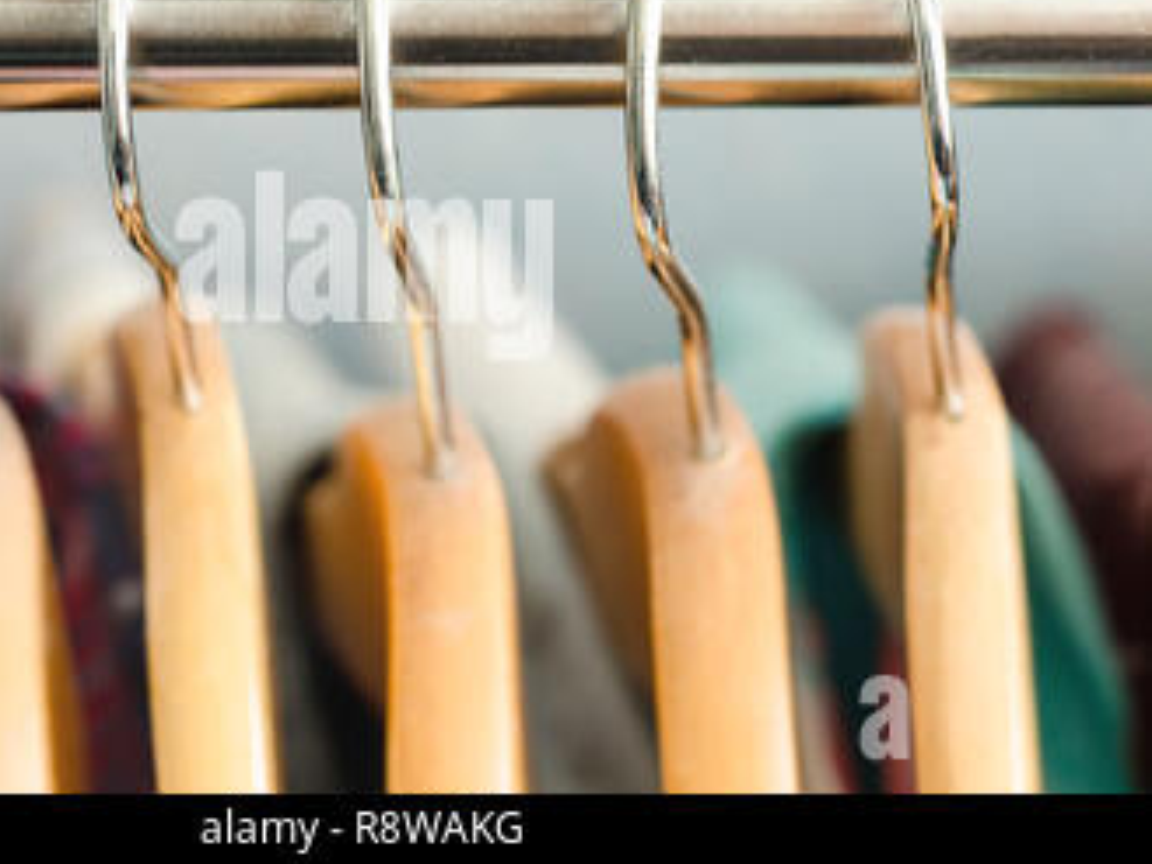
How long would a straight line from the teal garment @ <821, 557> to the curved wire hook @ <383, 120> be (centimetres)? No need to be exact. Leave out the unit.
12
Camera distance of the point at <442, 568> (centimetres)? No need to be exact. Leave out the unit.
33
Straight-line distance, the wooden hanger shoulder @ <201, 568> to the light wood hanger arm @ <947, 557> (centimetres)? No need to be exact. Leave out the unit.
9
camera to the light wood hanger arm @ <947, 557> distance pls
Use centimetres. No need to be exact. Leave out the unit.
33
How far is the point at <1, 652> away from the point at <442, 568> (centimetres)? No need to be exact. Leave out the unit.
5
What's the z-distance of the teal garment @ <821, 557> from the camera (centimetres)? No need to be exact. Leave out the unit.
40
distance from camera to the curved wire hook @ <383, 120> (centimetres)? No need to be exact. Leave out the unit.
31
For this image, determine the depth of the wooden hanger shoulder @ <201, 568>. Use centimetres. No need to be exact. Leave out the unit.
33
